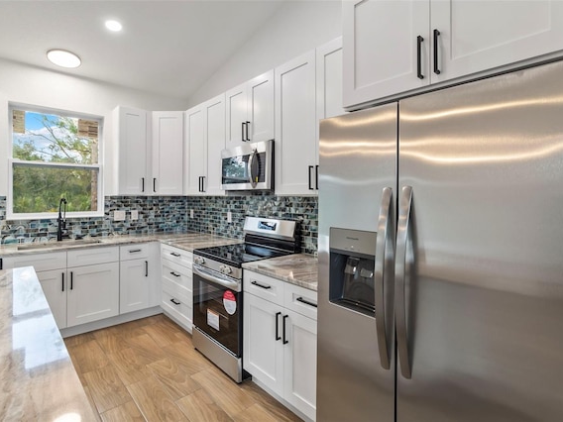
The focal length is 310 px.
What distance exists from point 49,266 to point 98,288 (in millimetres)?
490

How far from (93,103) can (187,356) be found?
9.86 ft

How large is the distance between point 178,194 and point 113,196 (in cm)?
81

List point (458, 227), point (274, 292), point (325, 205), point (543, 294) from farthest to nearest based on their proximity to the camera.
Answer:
point (274, 292), point (325, 205), point (458, 227), point (543, 294)

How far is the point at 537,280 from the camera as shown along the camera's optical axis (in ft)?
2.86

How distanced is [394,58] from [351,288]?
1.05 meters

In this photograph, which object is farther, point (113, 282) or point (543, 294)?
point (113, 282)

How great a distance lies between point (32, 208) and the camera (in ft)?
11.0

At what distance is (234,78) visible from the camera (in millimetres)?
3492

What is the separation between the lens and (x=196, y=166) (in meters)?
3.46

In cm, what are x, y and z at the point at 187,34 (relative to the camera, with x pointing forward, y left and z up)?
(308, 93, 176)

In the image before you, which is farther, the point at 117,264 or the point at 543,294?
the point at 117,264

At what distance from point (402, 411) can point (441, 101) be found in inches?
46.3

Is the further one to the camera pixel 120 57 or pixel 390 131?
pixel 120 57

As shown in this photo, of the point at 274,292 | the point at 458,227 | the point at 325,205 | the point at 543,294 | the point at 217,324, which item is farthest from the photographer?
the point at 217,324

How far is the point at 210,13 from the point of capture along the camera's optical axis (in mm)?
2852

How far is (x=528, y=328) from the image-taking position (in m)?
0.89

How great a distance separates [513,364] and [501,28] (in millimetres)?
1098

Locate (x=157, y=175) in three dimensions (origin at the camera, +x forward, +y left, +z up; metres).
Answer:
(3.77, 1.51, 0.43)

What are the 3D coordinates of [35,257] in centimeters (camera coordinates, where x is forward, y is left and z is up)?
(286, 224, -42)

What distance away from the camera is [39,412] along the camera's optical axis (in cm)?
67

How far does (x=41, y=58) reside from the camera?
10.4 feet

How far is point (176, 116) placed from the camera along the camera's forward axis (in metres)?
3.71
